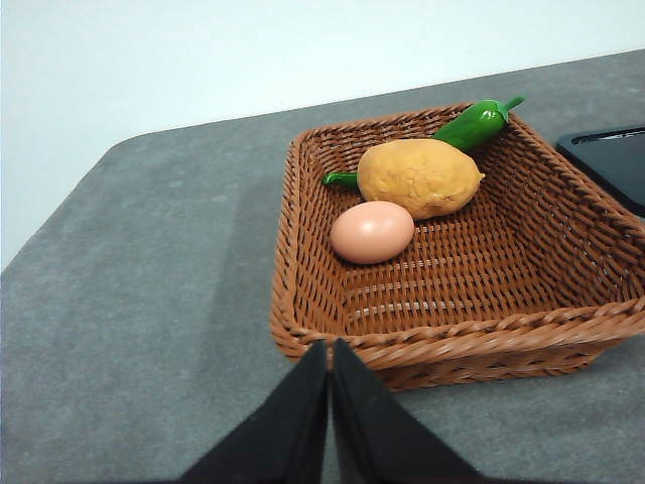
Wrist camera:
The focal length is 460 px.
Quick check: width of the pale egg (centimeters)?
I'd say 4.3cm.
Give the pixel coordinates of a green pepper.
column 472, row 123
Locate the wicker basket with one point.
column 302, row 303
